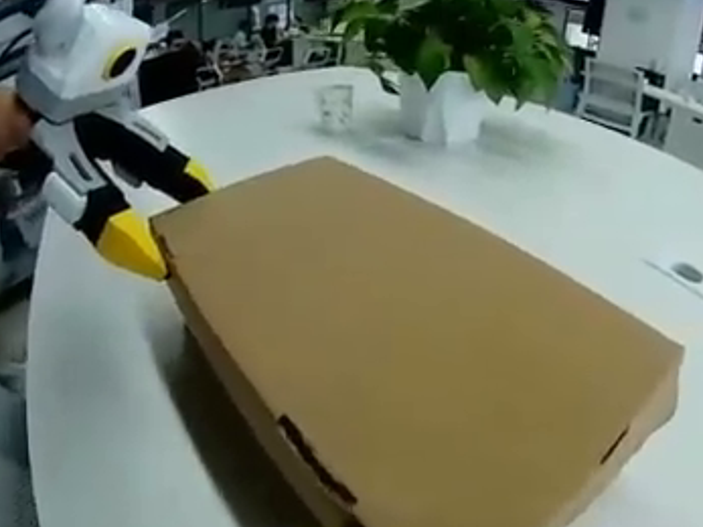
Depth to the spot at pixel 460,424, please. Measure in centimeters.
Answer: Approx. 11.8 centimeters.
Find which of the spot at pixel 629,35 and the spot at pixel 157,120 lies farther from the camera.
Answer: The spot at pixel 629,35.
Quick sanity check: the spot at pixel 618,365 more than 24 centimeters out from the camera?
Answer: No.
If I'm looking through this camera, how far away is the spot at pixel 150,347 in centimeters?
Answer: Approx. 30.5 centimeters.
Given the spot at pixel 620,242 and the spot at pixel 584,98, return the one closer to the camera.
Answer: The spot at pixel 620,242.
